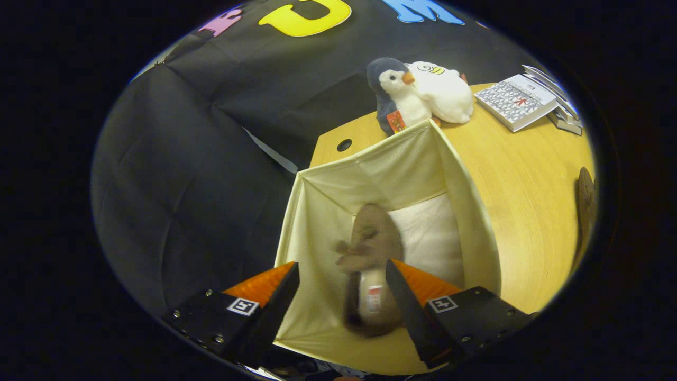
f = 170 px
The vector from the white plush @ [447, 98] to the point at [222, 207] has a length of 83.1 cm.
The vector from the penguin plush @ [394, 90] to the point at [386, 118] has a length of 7.1 cm.
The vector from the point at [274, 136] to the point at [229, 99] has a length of 34.0 cm.
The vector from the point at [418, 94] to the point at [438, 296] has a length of 37.0 cm.
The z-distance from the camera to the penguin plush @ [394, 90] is 25.9 cm.
